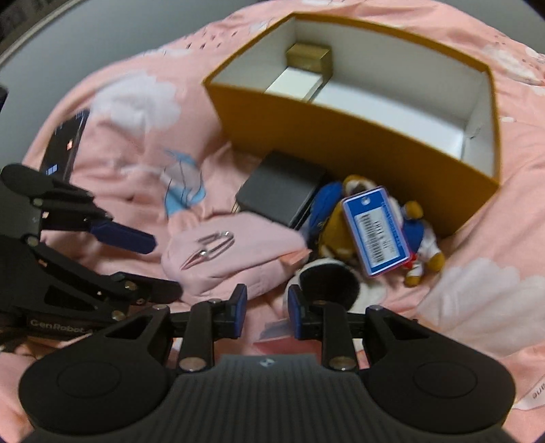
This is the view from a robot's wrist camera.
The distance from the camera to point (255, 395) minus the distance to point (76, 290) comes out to -1.6 in.
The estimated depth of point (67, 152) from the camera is 8.2 in.
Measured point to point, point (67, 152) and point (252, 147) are 8.9 in apart.
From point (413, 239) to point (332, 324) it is 5.6 in.
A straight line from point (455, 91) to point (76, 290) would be 17.1 in long.
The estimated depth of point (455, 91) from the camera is 9.4 in.
